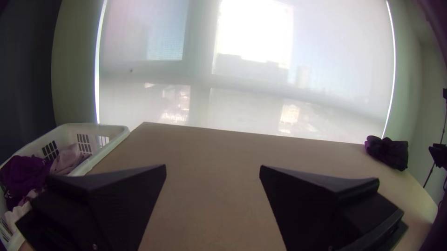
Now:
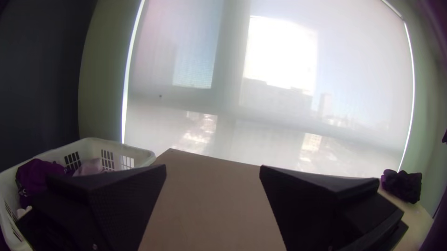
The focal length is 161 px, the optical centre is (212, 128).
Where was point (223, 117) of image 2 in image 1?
[196, 87]
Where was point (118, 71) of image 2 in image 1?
[89, 53]
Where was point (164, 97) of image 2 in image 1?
[135, 72]
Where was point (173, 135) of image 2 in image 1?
[147, 107]
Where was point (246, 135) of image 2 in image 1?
[221, 103]
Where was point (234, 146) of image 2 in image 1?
[210, 115]
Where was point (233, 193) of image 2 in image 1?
[212, 160]
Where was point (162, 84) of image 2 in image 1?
[132, 59]
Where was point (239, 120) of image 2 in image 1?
[213, 88]
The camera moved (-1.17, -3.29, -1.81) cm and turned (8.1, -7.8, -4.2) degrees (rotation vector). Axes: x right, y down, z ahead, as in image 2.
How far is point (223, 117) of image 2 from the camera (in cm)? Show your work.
In image 1: (196, 87)
Lens distortion: small
Without the rotation = (196, 87) rotated by (-8.1, 7.8, 4.2) degrees = (220, 110)
Parallax in y = 110 - 117 = -7 px, too small to triangulate
Estimated depth ≈ 68.2 cm
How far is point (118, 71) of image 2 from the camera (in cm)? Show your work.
In image 1: (89, 53)
Lens distortion: too large to triangulate
Estimated depth ≈ 76.6 cm
